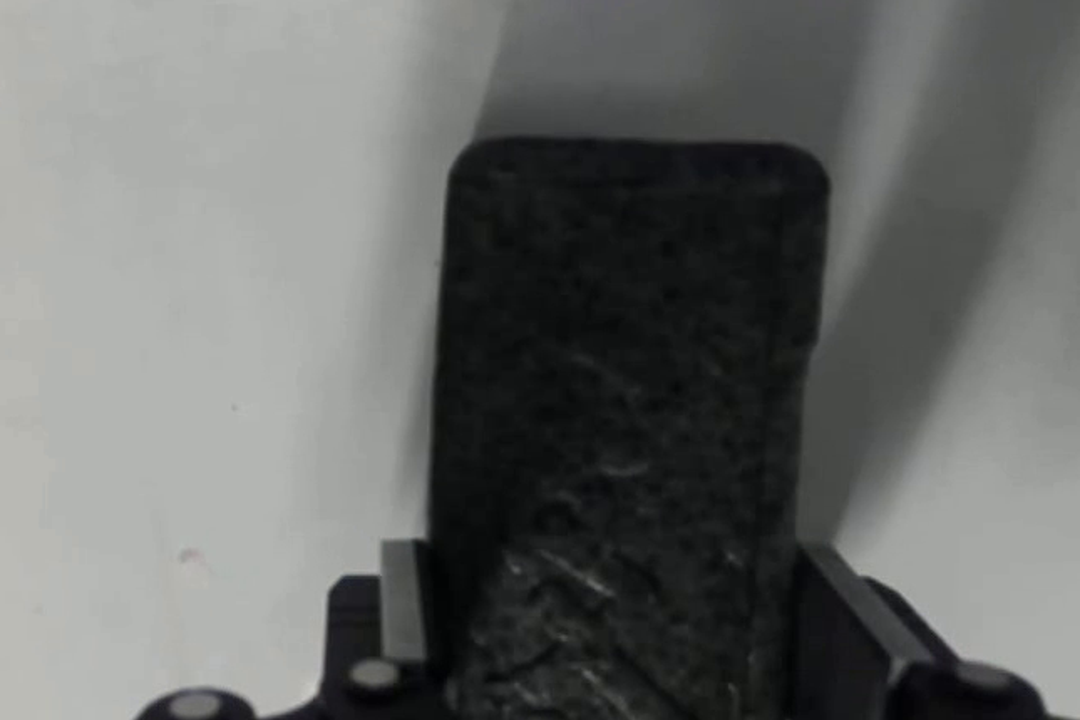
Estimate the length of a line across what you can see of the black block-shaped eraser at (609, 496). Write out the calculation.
True size ~ 4.9 cm
Endpoints: (428, 482), (794, 511)
Apparent size = sqrt((794 - 428)**2 + (511 - 482)**2) = 367 px
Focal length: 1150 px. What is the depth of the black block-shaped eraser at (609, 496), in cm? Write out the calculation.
Depth = focal length * true size / apparent size = 1150 * 4.9 / 367 = 15.4 cm
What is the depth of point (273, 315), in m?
0.178
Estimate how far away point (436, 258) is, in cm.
17.4
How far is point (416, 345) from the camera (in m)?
0.176
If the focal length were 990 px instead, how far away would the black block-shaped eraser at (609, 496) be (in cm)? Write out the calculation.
Depth = focal length * true size / apparent size = 990 * 4.9 / 367 = 13.2 cm
